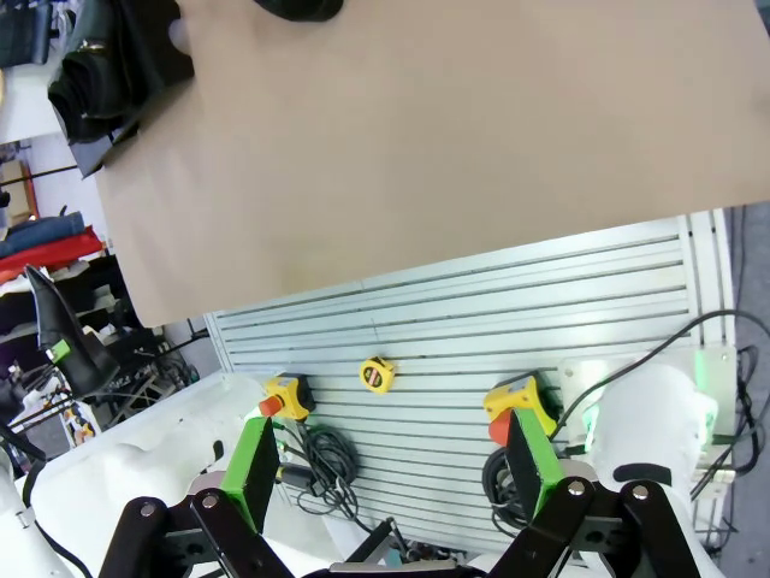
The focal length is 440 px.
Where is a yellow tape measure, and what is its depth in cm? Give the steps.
Pixel: (378, 372)
Opposite edges: (361, 367), (392, 382)
Size in the image = √((392 - 361)² + (382 - 367)²) = 34 px
Real size ≈ 6.0 cm
Distance = focal length × real size / size in the image = 440 × 6.0 / 34 = 77.6 cm
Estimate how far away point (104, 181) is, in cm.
85.4
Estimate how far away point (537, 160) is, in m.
0.359
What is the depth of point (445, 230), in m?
0.434
